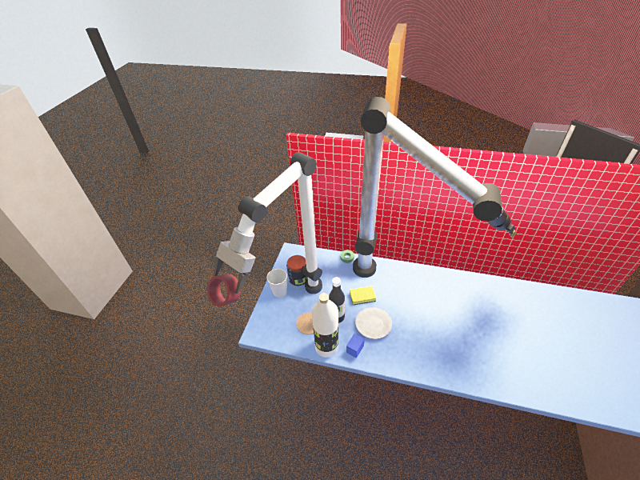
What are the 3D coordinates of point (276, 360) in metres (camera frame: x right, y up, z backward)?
(-0.263, -0.728, -2.238)

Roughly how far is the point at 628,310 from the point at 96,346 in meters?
2.81

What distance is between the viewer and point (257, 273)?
2.74 meters

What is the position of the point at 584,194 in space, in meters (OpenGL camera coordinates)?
(1.051, 0.183, -1.472)

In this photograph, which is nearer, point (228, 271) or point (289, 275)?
point (289, 275)

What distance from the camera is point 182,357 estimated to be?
2.28 metres

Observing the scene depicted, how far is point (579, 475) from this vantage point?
1.75 meters

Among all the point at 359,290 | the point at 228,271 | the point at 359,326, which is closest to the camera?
the point at 359,326

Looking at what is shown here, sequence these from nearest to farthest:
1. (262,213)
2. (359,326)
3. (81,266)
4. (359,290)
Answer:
(262,213), (359,326), (359,290), (81,266)

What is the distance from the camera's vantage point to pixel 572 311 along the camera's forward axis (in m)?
1.46

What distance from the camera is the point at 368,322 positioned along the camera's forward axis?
1457 millimetres

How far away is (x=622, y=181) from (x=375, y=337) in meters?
1.10

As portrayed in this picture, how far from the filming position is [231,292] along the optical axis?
1109 mm

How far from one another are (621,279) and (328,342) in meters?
1.44

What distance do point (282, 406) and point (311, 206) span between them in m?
1.31

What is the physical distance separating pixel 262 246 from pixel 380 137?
1912 millimetres

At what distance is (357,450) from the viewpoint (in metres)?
1.87

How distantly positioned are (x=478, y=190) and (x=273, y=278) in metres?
0.87

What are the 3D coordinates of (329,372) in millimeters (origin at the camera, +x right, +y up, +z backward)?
(54, -776, -2169)

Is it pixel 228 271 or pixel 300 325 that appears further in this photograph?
pixel 228 271

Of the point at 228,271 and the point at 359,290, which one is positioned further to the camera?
the point at 228,271

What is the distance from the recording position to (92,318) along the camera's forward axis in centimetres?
250.6

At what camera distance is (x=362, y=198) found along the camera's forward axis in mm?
1354
